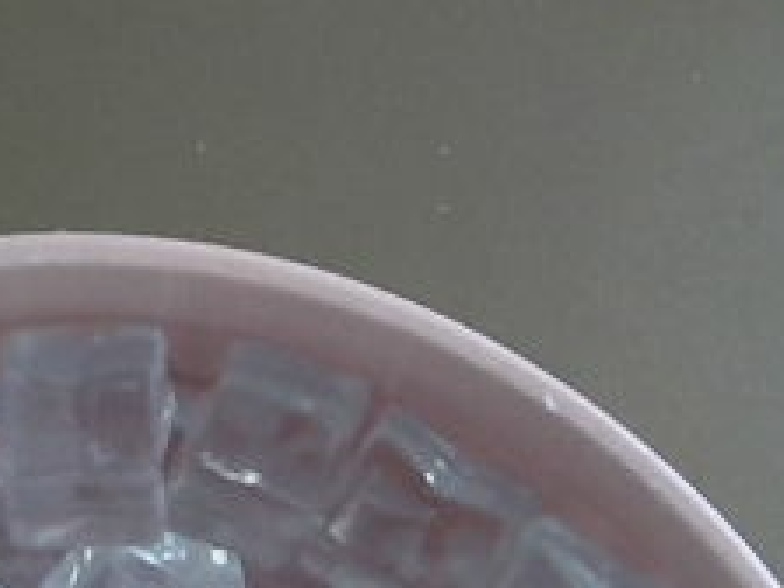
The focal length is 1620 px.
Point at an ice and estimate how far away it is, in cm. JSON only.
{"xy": [85, 400], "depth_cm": 21.4}
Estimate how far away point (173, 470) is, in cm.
21.6
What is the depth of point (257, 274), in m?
0.182
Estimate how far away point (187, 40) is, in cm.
28.6
